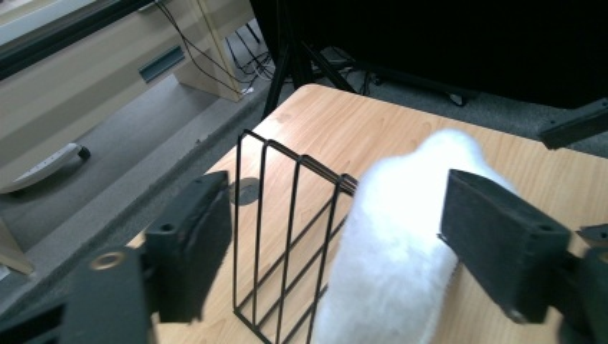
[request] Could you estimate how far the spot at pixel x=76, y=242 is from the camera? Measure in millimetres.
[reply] Around 1220 millimetres.
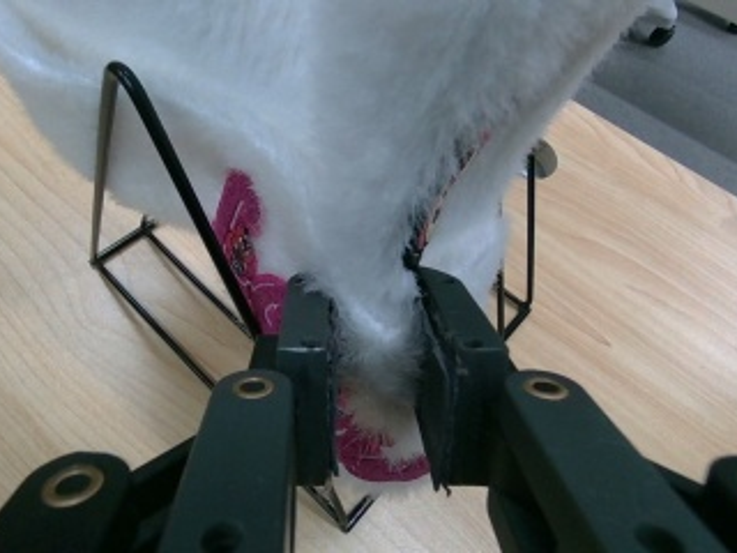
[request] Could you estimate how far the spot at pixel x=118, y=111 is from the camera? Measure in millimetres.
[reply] Around 110 millimetres.
